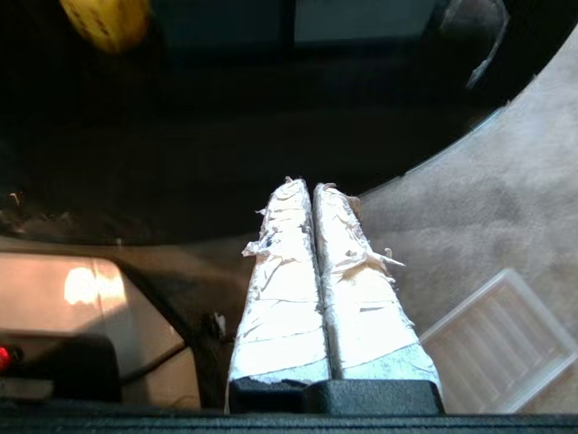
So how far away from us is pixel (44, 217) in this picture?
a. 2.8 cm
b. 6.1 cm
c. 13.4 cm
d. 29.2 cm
d.
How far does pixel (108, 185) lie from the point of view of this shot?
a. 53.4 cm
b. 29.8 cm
b.
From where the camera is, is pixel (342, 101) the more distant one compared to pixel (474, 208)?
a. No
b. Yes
a.
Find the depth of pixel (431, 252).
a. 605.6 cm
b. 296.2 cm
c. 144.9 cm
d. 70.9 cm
d.
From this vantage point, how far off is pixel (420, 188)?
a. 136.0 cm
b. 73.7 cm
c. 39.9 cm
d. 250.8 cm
b.
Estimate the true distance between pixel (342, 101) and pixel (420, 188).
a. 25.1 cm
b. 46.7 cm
b.
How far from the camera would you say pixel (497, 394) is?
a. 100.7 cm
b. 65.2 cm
b.
